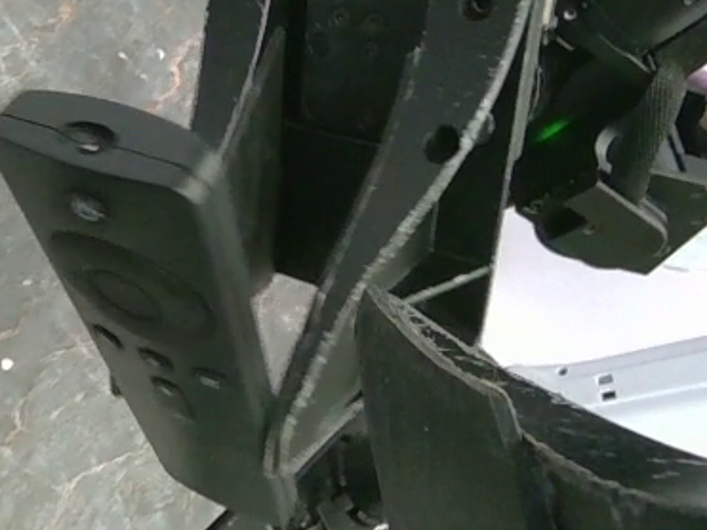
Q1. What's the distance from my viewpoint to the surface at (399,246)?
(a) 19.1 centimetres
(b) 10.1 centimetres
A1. (a) 19.1 centimetres

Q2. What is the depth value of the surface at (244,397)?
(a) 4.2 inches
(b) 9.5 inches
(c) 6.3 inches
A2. (c) 6.3 inches

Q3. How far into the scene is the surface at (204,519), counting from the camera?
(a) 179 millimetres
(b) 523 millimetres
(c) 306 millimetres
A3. (b) 523 millimetres

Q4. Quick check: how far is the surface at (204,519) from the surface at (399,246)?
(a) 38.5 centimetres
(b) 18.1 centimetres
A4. (a) 38.5 centimetres

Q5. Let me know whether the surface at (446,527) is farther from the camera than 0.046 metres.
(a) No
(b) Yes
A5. (b) Yes

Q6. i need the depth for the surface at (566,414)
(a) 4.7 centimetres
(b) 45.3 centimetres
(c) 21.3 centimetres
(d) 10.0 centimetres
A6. (d) 10.0 centimetres

